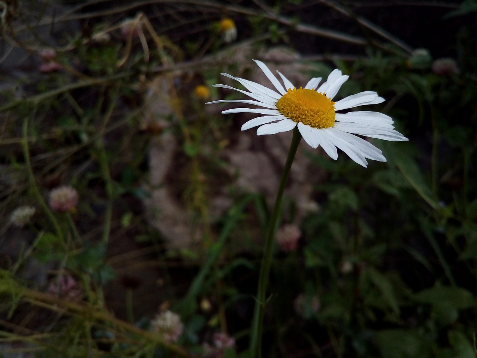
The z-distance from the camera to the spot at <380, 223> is 23 cm.
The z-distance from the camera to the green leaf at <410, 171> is 19 cm.
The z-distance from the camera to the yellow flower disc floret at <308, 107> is 13 cm.
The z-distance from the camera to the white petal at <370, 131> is 12 cm.
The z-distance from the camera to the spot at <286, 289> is 22 cm.
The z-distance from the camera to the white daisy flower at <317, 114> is 13 cm.
